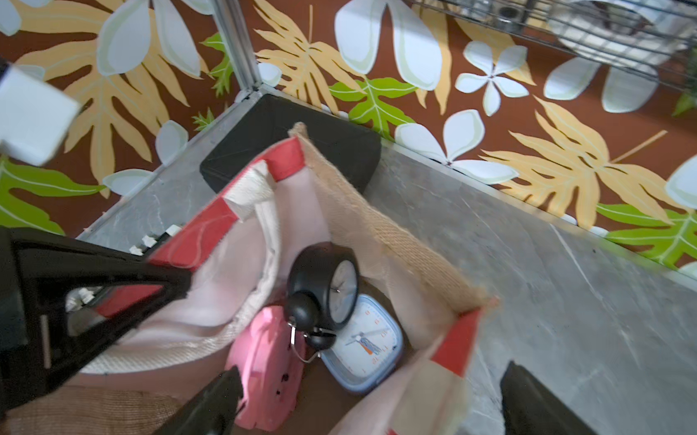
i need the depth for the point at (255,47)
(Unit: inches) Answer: 23.6
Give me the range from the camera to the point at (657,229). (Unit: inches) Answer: 15.1
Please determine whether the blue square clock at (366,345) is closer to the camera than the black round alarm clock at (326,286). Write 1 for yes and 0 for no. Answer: 0
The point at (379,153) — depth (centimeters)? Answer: 46.9
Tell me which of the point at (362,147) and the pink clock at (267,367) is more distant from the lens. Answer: point at (362,147)
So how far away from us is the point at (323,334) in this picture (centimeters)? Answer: 29.0
